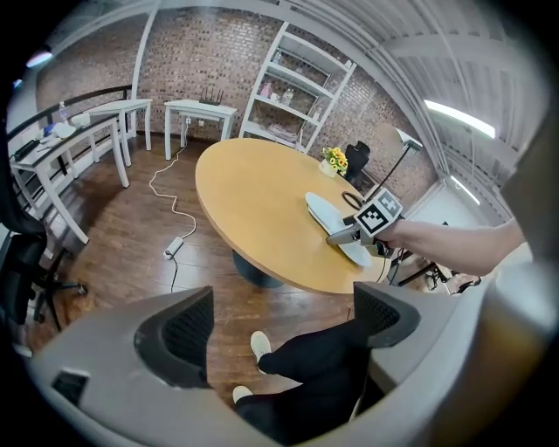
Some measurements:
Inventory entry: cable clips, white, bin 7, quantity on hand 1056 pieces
> Order the slipper at [325, 209] and pixel [267, 106] by distance to the camera: which is closest?
the slipper at [325, 209]
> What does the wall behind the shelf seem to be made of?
It seems to be made of brick.
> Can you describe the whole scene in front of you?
A large table with a light wood-coloured top stands on a dark wooden floor, with yellow flowers and a pale oval object on it. An arm reaches in from the right with a device bearing a black-and-white square marker, and someone's dark-clad legs and light shoes are visible below. Behind the table are white side tables, a white shelf leaning to one side in the view, and a brick wall.
> How far back from the lens is pixel [335, 120]?
Pixel [335, 120] sits about 2.00 m away.
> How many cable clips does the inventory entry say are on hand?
The entry says 1056 pieces are on hand.
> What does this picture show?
It shows a wide-angle view of a room with a round wooden-topped table, where a person's arm reaches over a pale oval object on the tabletop.
> Guess how far pixel [381, 173] is from the lens.
The camera is 2.97 m from pixel [381, 173].
